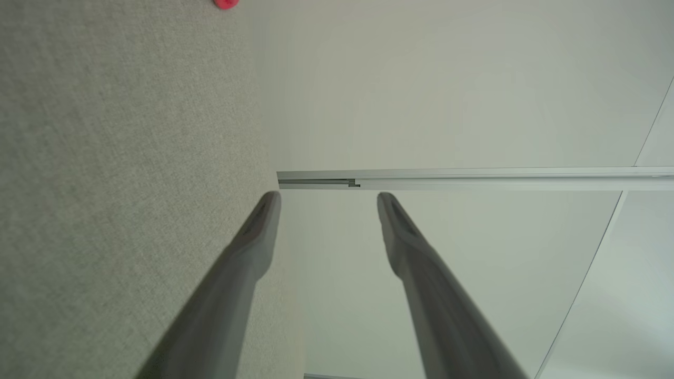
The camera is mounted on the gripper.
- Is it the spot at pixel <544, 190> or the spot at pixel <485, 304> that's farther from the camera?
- That would be the spot at pixel <485, 304>.
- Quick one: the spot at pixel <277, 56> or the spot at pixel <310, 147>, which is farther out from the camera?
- That would be the spot at pixel <310, 147>.
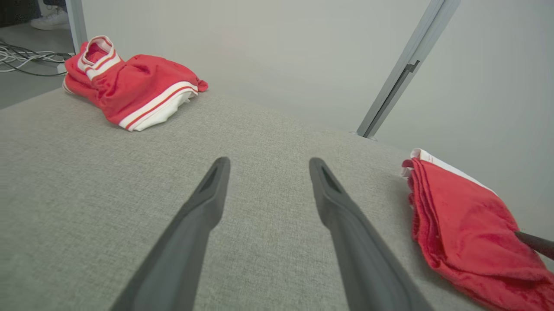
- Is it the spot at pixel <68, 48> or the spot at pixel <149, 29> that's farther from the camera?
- That would be the spot at pixel <68, 48>.
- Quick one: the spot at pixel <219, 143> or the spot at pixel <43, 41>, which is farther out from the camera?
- That would be the spot at pixel <43, 41>.
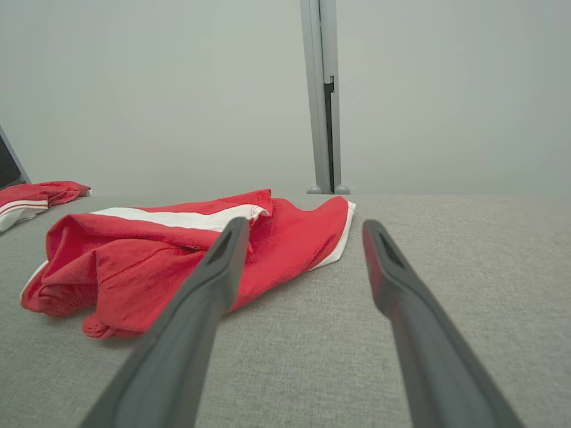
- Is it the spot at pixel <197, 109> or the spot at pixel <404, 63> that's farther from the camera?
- That would be the spot at pixel <197, 109>.
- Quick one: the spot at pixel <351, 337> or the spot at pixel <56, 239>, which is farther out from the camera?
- That would be the spot at pixel <56, 239>.
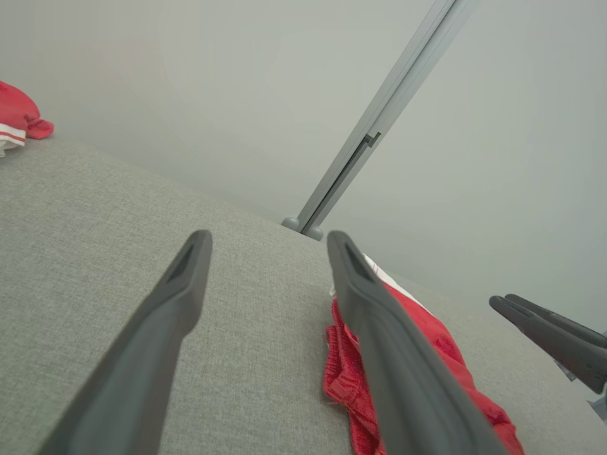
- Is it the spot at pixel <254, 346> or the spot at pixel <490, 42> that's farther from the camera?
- That would be the spot at pixel <490, 42>.
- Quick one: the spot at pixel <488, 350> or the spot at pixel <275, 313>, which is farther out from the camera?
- That would be the spot at pixel <488, 350>.
